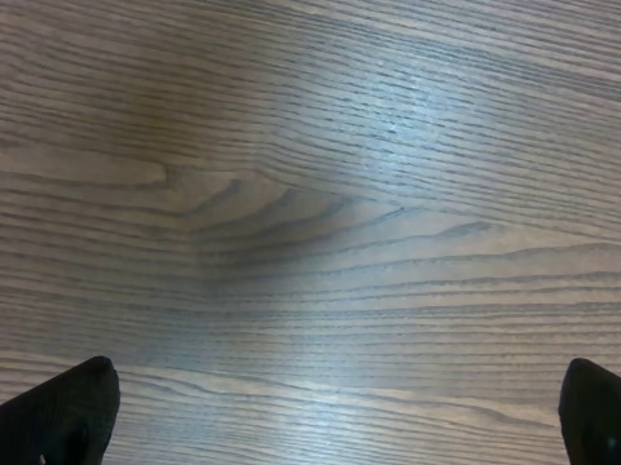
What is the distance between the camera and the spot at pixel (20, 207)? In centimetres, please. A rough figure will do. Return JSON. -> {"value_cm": 23}
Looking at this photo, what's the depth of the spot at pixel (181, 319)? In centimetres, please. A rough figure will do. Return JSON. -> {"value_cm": 25}
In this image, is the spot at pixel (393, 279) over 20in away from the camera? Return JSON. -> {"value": false}
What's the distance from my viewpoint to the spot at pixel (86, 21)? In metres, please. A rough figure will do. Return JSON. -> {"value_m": 0.21}
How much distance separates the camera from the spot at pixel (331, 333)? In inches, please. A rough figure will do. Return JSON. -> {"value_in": 10}
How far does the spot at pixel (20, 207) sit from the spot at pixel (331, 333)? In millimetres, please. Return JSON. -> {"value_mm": 188}
